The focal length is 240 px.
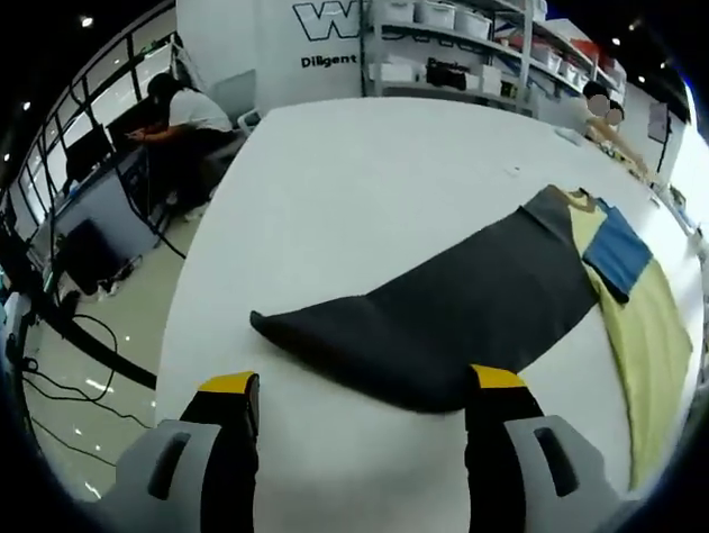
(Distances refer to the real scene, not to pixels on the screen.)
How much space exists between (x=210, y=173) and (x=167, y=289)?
0.842m

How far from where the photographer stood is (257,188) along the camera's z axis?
0.935 feet

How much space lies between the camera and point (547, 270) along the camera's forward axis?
173 mm

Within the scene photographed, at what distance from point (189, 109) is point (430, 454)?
1.808 m

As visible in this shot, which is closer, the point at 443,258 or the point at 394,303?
the point at 394,303

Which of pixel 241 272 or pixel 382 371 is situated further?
pixel 241 272

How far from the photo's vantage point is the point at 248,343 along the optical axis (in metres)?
0.151

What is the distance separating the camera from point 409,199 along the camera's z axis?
0.249 metres

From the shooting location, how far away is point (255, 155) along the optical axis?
1.203ft

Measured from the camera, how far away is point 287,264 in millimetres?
196

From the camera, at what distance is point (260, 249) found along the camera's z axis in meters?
0.211

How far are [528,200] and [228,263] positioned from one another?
36.8 centimetres

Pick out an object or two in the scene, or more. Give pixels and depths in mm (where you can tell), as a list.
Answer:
- collar (578,199)
- dark grey sleeve (445,317): 152 mm

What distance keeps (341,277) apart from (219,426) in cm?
14.0

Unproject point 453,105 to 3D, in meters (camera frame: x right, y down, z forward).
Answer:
(0.347, -0.574, 0.652)

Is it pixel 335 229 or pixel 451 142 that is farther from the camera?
pixel 451 142

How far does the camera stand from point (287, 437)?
11.0cm

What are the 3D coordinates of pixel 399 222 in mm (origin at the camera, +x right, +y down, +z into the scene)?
(43, -43, 225)
